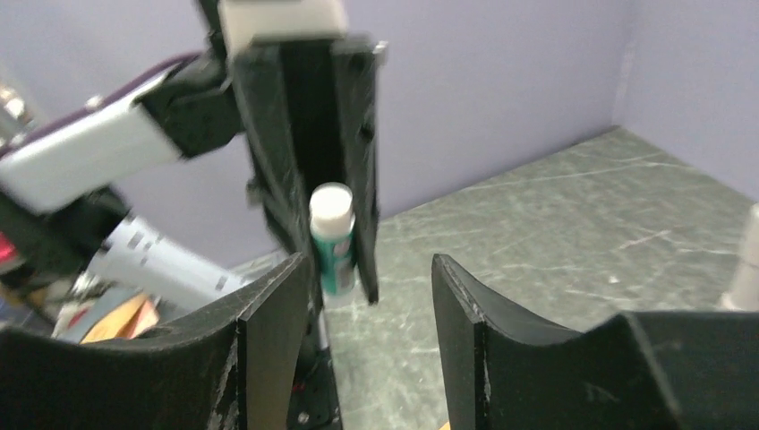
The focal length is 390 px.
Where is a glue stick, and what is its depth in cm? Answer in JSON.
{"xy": [330, 206], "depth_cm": 16.9}
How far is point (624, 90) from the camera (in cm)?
80.3
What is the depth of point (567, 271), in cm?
59.8
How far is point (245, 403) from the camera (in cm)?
8.2
